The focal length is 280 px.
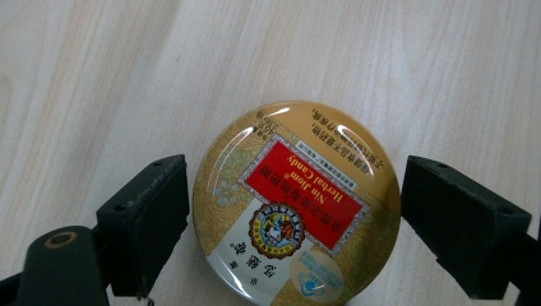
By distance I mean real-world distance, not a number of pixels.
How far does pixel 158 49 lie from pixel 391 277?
140 mm

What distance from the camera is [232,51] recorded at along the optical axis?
123 millimetres

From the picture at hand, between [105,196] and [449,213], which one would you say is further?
[105,196]

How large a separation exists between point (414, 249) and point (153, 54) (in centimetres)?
14.1

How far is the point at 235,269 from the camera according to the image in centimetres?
8.5

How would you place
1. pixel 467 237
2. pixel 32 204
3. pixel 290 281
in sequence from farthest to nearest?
pixel 32 204, pixel 290 281, pixel 467 237

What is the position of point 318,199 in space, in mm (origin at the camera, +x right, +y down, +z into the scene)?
(16, 16, 94)

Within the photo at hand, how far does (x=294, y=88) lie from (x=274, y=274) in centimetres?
7.6

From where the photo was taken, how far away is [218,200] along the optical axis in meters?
0.093

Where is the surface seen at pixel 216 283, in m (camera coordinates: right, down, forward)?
(-0.022, 0.053, 0.111)

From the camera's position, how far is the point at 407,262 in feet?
0.381

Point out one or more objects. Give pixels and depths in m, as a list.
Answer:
- round candy tin (296,204): 0.093 m
- pale wooden worktop (414,70): 0.126 m

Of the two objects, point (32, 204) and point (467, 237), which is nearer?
point (467, 237)

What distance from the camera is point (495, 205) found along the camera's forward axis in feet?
0.202

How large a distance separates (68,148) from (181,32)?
69 millimetres

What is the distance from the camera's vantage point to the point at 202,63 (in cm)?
12.2

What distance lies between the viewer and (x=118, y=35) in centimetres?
12.1

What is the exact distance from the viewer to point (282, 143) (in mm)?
95
